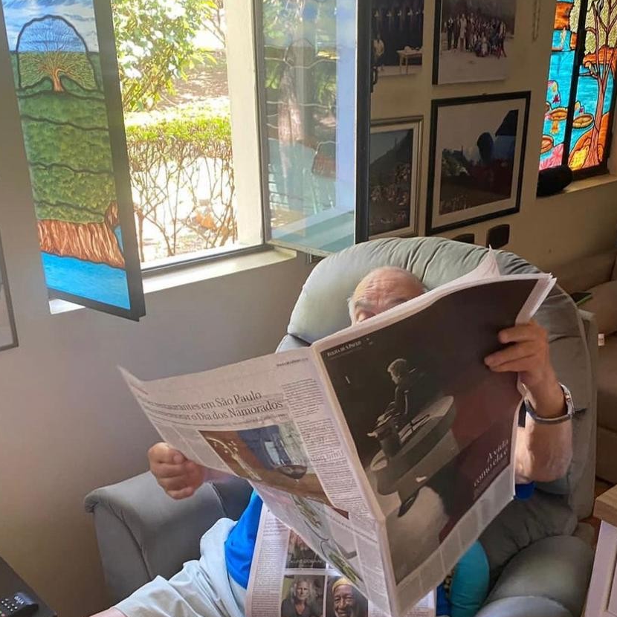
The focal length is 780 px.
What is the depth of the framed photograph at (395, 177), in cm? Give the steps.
Endpoints: (395, 119), (394, 236)
Real size ≈ 35.9 cm
Apparent size = √((395 - 394)² + (236 - 119)²) = 117 px
Depth = focal length · real size / apparent size = 780 · 35.9 / 117 = 239.3 cm
